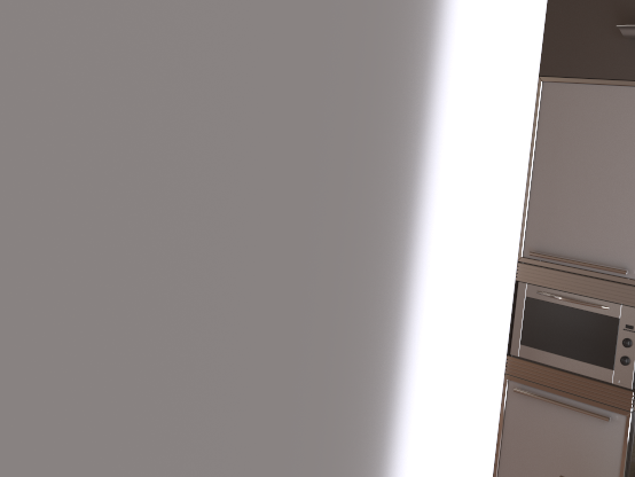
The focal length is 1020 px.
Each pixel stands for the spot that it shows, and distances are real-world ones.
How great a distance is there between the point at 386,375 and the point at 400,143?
0.53 ft

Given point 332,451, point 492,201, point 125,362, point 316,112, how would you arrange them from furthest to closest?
point 492,201
point 332,451
point 316,112
point 125,362

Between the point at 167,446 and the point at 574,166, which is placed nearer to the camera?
the point at 167,446

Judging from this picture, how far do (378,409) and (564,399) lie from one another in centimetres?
343

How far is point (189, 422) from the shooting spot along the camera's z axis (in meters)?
0.61

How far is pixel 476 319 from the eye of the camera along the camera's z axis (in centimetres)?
83

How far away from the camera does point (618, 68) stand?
3784 mm

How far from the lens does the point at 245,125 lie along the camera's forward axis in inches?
23.8

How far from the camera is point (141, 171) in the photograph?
0.56 metres

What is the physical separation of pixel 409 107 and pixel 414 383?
20 centimetres

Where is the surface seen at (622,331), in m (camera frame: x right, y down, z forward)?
(1.15, 0.35, 3.78)

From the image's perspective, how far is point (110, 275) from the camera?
0.56m

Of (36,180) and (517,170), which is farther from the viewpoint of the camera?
(517,170)

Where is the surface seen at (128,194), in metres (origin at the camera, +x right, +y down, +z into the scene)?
(-0.10, -0.02, 0.56)

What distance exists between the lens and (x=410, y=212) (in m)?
0.71

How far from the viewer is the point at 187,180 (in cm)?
58

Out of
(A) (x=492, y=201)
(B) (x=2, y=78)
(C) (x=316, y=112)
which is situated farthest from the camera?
(A) (x=492, y=201)

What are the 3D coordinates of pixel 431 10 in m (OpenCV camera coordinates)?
(0.08, -0.16, 0.70)

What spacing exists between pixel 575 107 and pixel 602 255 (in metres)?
0.59

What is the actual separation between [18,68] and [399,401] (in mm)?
366

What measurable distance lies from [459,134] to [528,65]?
0.13 m

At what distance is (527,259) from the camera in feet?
13.5

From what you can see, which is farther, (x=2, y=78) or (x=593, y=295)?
(x=593, y=295)
